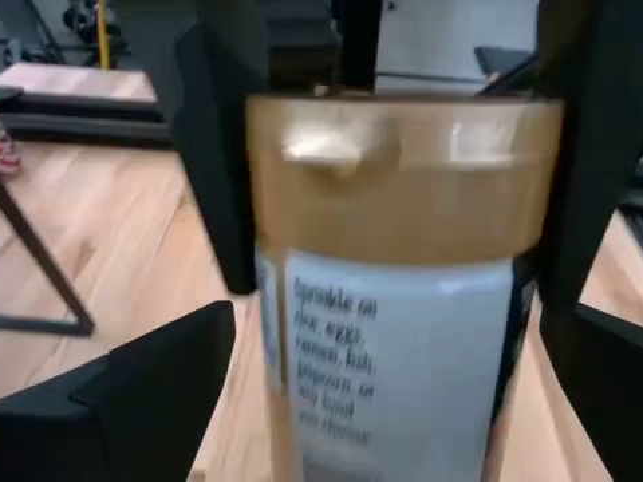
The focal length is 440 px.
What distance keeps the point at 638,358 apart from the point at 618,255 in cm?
40.0

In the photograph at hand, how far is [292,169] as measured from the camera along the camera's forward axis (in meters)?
0.067

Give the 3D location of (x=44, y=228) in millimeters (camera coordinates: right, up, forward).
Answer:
(-245, 11, 399)

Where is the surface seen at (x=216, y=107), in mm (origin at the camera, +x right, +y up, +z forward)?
(-19, 24, 79)

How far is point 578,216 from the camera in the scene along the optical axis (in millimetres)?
71

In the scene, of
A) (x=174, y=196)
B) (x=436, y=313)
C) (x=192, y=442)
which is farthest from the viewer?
(x=174, y=196)

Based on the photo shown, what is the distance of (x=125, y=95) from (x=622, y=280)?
23.74 inches

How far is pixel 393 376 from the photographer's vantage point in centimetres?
7.1

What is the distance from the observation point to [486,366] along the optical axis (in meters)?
0.073

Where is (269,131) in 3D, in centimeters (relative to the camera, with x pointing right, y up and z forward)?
(-0.8, 1.7, 7.0)

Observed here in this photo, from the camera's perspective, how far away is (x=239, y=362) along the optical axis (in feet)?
1.016

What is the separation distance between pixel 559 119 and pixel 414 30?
3.093 meters

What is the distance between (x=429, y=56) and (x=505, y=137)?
8.895ft

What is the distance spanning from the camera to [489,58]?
253.9cm

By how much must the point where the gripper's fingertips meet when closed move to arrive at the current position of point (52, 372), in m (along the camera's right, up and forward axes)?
(-0.199, -0.069, 0.194)

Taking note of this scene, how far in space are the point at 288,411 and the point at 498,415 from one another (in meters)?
0.041

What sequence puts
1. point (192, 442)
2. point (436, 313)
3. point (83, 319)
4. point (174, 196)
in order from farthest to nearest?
point (174, 196) → point (83, 319) → point (192, 442) → point (436, 313)

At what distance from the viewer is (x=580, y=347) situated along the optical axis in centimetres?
8.6

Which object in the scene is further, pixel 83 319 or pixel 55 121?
pixel 55 121

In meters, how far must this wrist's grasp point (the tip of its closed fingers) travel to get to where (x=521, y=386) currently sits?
0.244

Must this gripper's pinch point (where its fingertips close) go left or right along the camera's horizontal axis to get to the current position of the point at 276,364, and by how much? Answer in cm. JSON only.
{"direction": "left", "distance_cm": 2.6}

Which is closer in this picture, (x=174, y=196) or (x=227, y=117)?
(x=227, y=117)

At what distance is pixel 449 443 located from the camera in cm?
7.7

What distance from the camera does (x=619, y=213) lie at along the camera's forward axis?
441 millimetres

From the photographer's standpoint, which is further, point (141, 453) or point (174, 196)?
point (174, 196)

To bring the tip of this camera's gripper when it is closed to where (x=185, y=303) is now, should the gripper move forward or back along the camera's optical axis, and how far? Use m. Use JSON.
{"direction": "forward", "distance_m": 0.237}

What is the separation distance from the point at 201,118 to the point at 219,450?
0.244m
